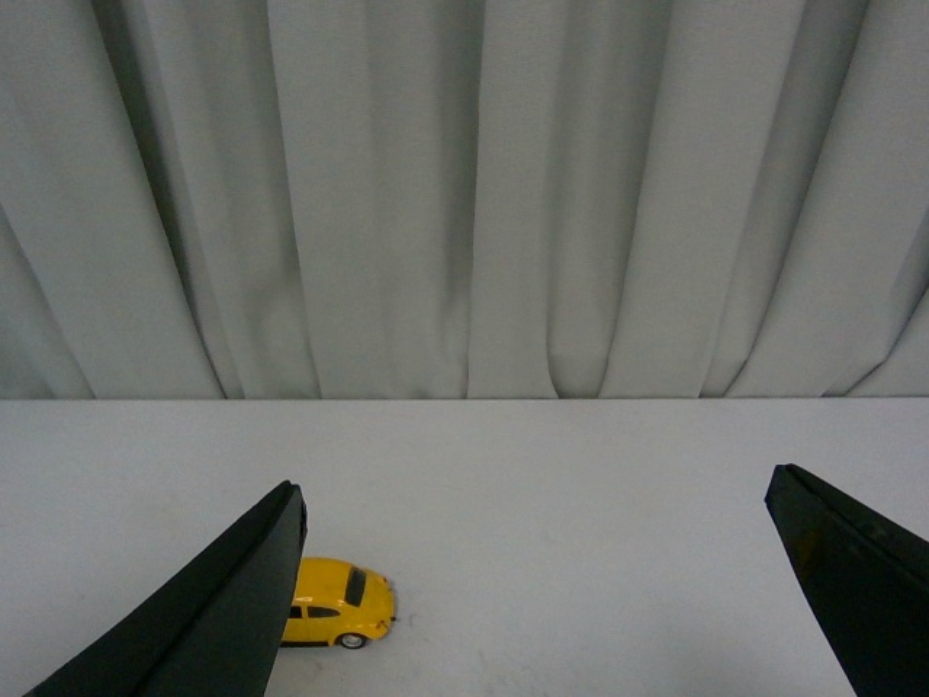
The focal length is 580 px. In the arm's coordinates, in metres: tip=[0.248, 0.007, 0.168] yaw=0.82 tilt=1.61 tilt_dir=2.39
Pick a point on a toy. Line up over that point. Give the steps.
Toy: pixel (341, 601)
Where the gripper would land: below the picture
Error right in the picture ≈ -0.083 m
Error up in the picture ≈ 0.149 m
Picture right, in the arm's axes = (cos(yaw), sin(yaw)) = (cos(0.82), sin(0.82)) = (0.682, 0.731)
Picture up, in the arm's axes = (-sin(yaw), cos(yaw)) = (-0.731, 0.682)
Move = error right * picture right + error up * picture up = -0.083 * (0.682, 0.731) + 0.149 * (-0.731, 0.682) = (-0.166, 0.041) m
New position = tip + move = (0.248, 0.007) + (-0.166, 0.041) = (0.082, 0.048) m
Distance to move = sqrt((-0.166)^2 + 0.041^2) = 0.171 m
Lined up before the move (within 0.02 m)? 0.171 >= 0.02, so no
